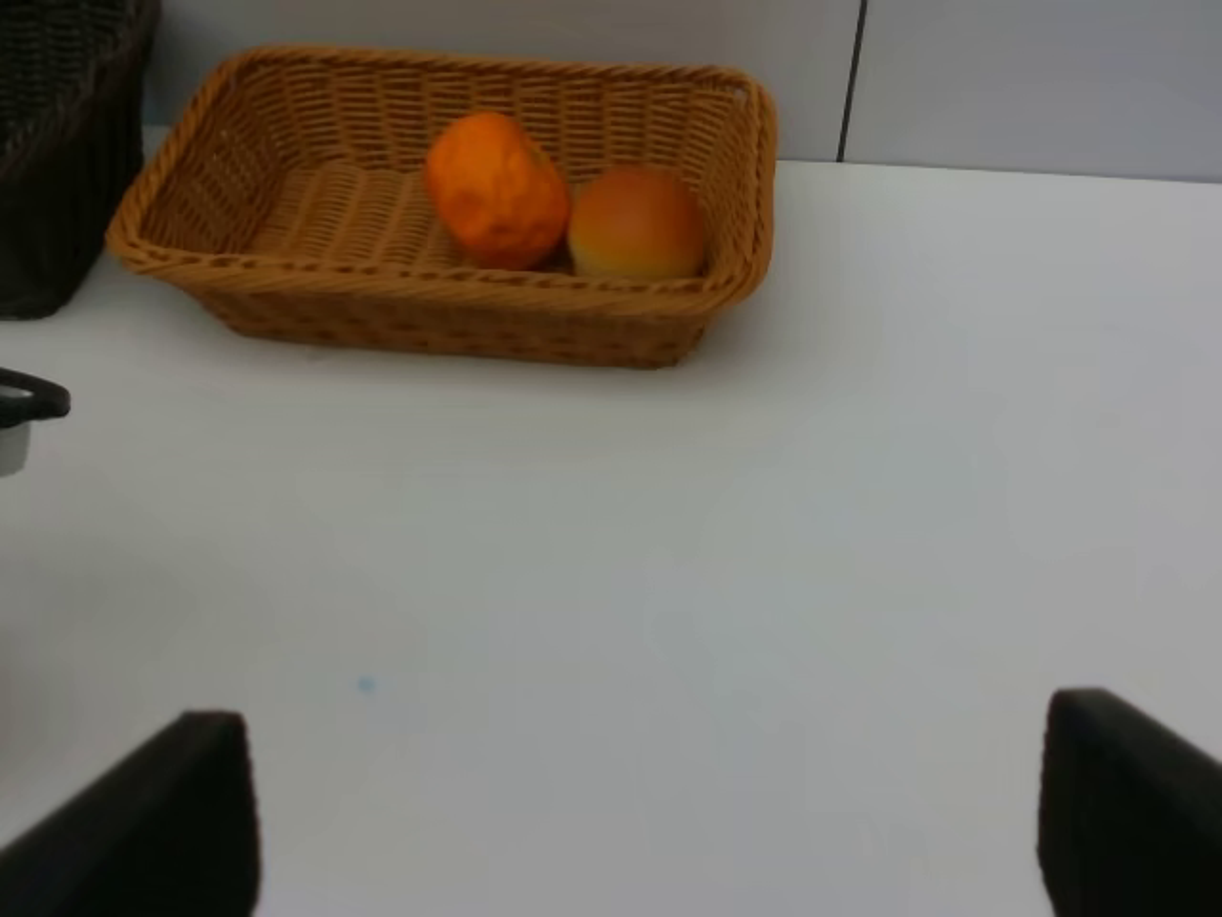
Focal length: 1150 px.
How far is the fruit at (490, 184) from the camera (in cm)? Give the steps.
Real size ≈ 7.0 cm
Edges: (444, 131), (549, 253)
Apparent size = √((549 − 444)² + (253 − 131)²) = 161 px
Depth = focal length × real size ÷ apparent size = 1150 × 7.0 ÷ 161 = 50.0 cm
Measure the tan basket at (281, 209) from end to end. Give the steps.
Real size ≈ 27.3 cm
Edges: (131, 190), (771, 221)
Apparent size = √((771 − 131)² + (221 − 190)²) = 641 px
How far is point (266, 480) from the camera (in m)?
0.460
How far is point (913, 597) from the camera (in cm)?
41.4
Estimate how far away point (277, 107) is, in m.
0.585
